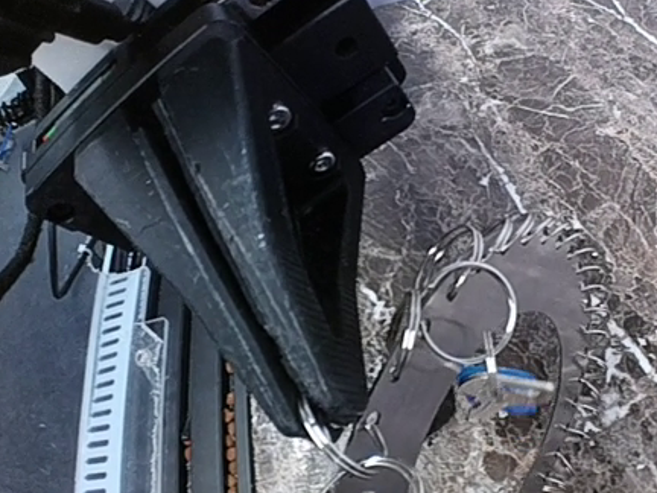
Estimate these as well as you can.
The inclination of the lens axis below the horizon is 49 deg.
